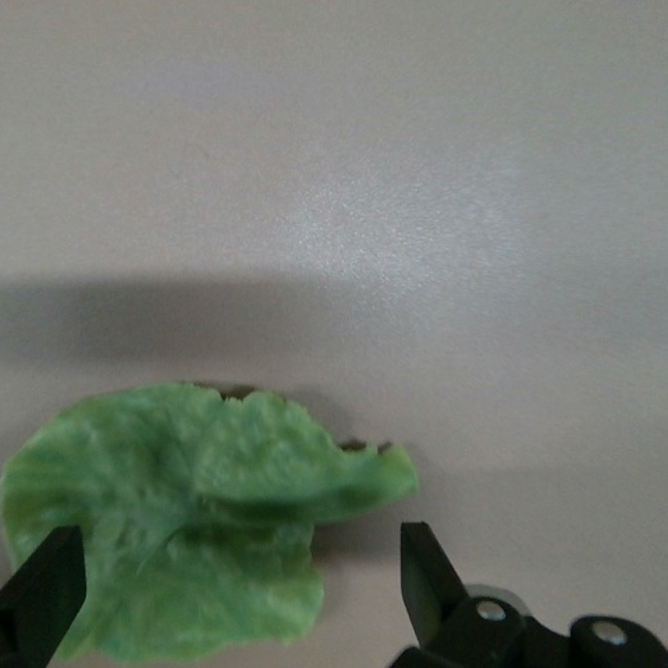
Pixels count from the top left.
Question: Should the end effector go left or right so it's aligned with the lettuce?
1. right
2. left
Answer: 2.

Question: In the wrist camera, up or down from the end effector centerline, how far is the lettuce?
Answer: Up: 11 mm

